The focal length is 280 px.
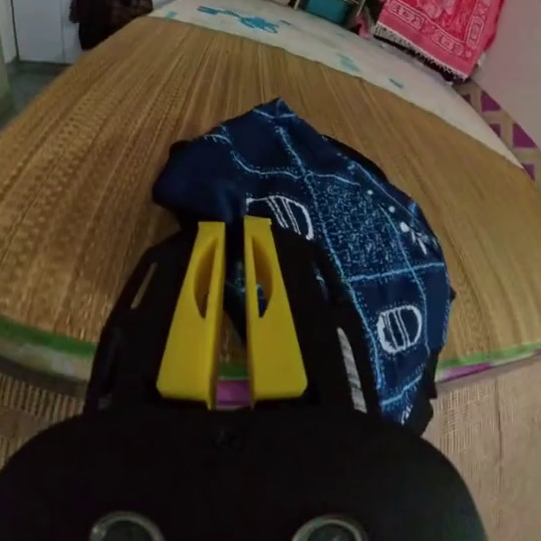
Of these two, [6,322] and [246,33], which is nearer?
[6,322]

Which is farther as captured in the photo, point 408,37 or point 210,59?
point 408,37

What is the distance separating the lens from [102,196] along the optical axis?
0.908 ft

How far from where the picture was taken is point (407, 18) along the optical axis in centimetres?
122.9

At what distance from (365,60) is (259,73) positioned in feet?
2.625

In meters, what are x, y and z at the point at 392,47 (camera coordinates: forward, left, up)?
(1.416, -0.876, 1.431)

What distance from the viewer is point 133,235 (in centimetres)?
27.1

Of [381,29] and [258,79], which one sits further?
[381,29]

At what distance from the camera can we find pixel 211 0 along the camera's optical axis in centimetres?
88.3

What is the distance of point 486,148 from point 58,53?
2.643m

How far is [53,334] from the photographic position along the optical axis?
201mm

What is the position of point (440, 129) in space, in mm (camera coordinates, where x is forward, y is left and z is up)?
(837, -633, 474)

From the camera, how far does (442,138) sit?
78.3cm

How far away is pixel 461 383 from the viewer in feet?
1.106

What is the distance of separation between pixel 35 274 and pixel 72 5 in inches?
77.76

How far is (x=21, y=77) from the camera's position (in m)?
1.177

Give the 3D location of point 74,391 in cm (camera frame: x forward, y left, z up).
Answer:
(19.3, 15.9, -10.9)

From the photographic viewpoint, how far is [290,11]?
1.211 m

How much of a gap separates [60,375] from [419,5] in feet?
7.569

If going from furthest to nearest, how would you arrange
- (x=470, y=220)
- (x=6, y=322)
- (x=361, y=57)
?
(x=361, y=57) → (x=470, y=220) → (x=6, y=322)

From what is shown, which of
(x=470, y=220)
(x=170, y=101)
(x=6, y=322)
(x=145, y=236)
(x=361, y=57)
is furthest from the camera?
(x=361, y=57)

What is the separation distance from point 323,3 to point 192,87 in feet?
5.981

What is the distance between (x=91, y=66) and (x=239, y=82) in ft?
1.037
